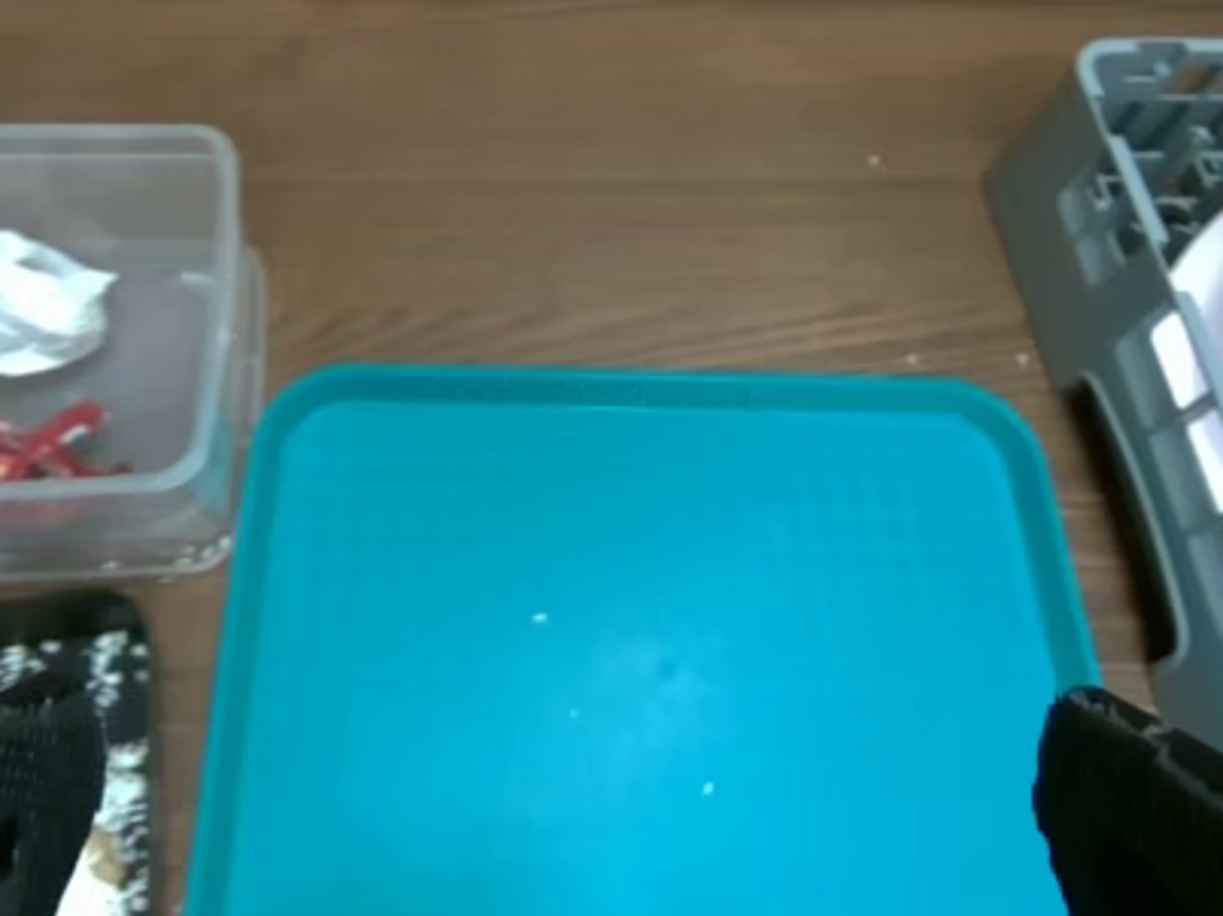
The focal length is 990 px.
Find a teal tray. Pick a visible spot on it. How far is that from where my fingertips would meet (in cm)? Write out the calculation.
Where the fingertips would meet: at (563, 727), depth ~ 9.5 cm
Teal tray: at (653, 644), depth ~ 47.1 cm
Ahead = object depth - fingertip depth = 47.1 - 9.5 = 37.6 cm
Right of the fingertips ~ 4.0 cm
Down from the fingertips ~ 9.3 cm
Total distance = sqrt(ahead**2 + right**2 + down**2) = sqrt(37.6**2 + 4.0**2 + 9.3**2) = 38.9 cm
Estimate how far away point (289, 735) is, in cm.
43.8
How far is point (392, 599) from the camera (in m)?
0.470
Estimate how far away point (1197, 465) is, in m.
0.462
